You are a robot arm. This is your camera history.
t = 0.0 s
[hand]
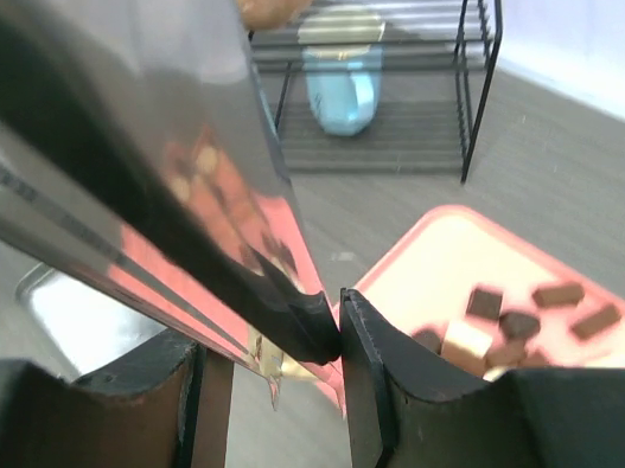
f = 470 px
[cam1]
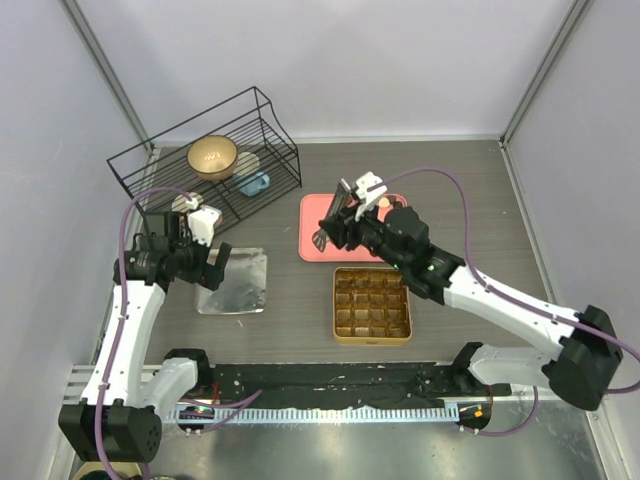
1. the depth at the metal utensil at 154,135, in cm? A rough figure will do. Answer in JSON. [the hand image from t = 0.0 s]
{"answer_cm": 5}
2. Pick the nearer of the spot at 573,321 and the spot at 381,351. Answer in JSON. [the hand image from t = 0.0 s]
{"answer": "spot at 381,351"}
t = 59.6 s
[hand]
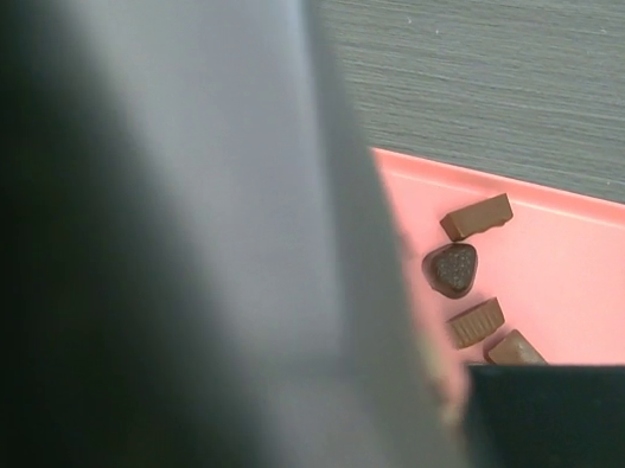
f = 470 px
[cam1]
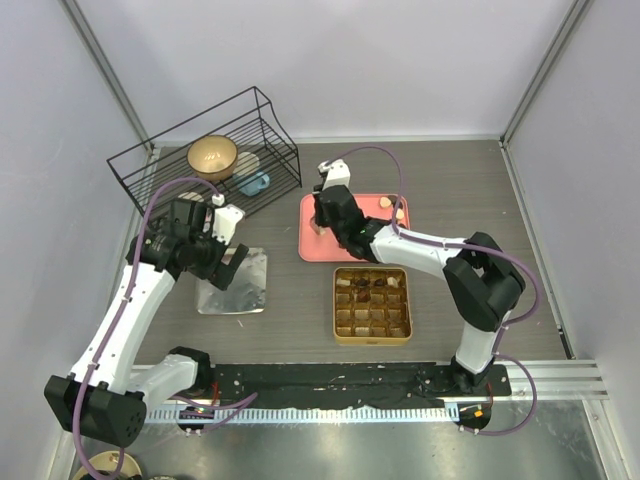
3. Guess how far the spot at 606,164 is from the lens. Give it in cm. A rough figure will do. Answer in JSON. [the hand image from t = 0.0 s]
{"answer_cm": 48}
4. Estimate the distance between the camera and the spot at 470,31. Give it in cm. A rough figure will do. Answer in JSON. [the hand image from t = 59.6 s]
{"answer_cm": 32}
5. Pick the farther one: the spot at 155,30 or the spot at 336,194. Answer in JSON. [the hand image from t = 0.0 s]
{"answer": "spot at 336,194"}
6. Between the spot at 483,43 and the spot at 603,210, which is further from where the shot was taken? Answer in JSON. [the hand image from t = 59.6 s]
{"answer": "spot at 483,43"}
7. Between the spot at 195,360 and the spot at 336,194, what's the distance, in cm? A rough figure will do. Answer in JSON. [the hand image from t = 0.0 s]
{"answer_cm": 42}
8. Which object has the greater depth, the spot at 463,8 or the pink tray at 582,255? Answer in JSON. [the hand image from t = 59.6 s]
{"answer": "spot at 463,8"}
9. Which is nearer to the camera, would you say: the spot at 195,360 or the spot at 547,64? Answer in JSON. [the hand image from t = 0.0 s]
{"answer": "spot at 195,360"}
